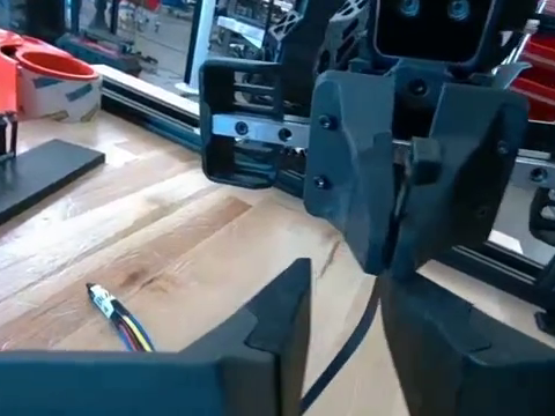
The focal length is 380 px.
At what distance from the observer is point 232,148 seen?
0.594ft

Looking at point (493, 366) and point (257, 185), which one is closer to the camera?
point (493, 366)

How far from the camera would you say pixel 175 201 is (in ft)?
1.192

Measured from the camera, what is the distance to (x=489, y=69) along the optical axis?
5.61 inches

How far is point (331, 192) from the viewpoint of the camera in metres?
0.145

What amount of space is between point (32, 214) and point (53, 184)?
3.8cm

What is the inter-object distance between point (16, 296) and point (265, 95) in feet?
0.607

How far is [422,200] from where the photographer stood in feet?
0.329

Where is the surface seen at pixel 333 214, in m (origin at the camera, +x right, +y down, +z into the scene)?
(0.022, 0.002, 0.143)

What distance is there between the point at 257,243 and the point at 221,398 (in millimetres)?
302

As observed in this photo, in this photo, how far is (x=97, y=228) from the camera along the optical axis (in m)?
0.298

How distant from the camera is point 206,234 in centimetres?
33.0

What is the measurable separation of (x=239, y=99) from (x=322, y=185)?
0.192 feet

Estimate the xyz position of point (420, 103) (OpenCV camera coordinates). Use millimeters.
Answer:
(53, -39, 136)

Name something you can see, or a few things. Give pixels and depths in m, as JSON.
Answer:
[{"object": "thin black ziptie", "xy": [359, 331], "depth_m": 0.254}]

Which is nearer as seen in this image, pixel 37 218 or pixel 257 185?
pixel 257 185

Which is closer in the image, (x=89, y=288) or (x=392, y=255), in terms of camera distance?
(x=392, y=255)

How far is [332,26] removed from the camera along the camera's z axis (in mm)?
260
